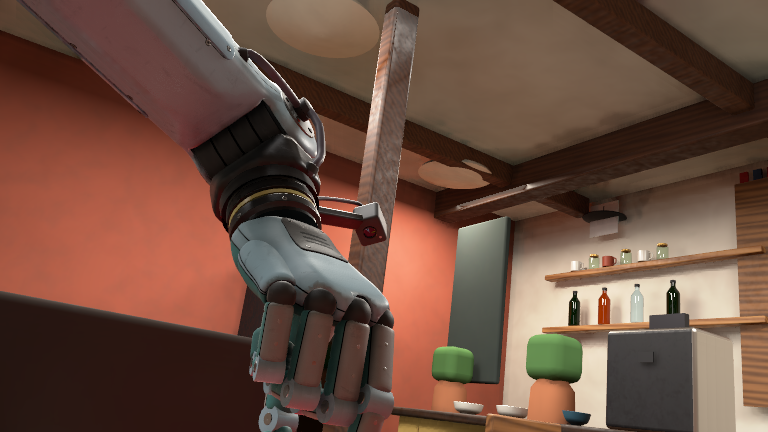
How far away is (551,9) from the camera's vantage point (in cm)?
341.8

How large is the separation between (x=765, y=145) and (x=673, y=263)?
1086 millimetres

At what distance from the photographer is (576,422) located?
3379mm

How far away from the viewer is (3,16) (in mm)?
4208

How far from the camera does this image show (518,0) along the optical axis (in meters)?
3.383

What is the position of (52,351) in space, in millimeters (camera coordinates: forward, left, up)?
(739, 385, -157)

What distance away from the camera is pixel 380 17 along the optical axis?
3.684 m

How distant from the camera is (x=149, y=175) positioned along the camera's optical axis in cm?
476.7

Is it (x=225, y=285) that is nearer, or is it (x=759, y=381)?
(x=759, y=381)

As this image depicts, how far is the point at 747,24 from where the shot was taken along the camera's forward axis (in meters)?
3.330

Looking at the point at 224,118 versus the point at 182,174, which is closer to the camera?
the point at 224,118

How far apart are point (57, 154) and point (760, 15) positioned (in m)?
4.408

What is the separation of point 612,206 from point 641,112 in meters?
1.497

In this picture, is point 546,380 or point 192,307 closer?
point 546,380

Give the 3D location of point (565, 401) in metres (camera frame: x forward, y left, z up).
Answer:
(3.425, -0.977, -0.999)

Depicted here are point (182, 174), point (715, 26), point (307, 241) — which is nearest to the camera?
point (307, 241)

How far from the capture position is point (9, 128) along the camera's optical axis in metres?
4.301

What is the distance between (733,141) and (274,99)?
4.204 meters

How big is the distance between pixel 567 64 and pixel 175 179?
116.64 inches

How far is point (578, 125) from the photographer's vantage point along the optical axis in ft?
15.161

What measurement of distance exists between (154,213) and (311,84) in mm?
1530

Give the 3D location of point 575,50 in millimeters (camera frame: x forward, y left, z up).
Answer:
(3746, -1128, 975)

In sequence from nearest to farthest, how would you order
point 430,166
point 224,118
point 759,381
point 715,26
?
point 224,118, point 715,26, point 759,381, point 430,166
